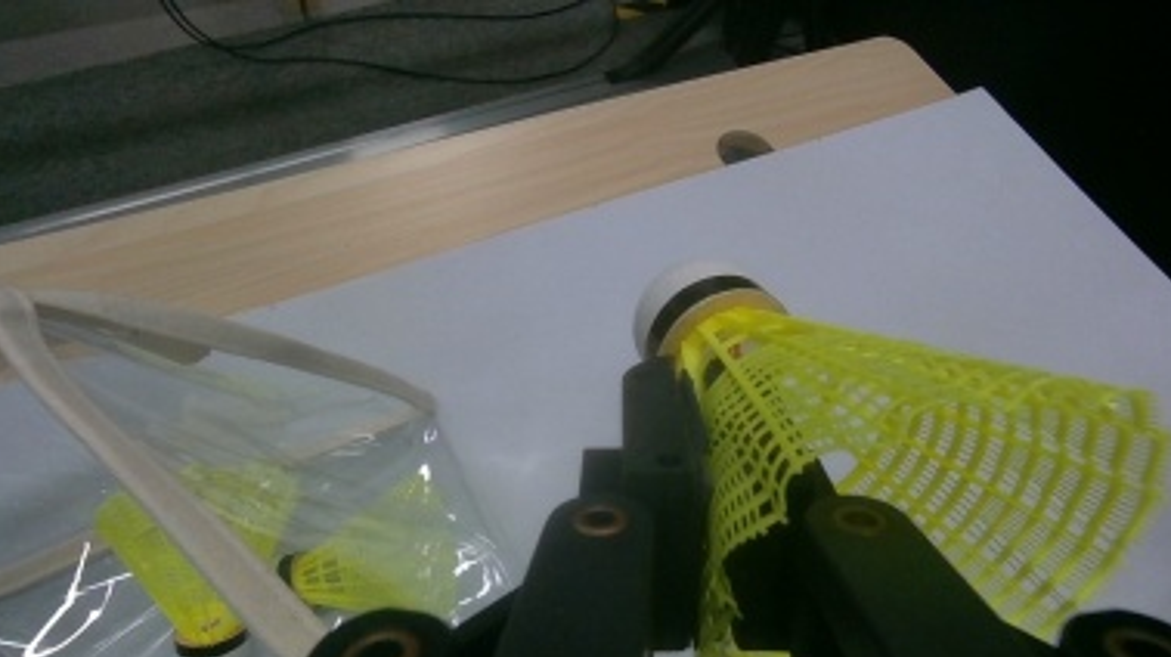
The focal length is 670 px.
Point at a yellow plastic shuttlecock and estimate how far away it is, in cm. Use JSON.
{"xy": [382, 565], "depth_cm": 28.3}
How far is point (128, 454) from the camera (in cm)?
13.6
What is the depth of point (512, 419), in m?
0.36
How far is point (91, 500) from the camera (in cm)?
29.7
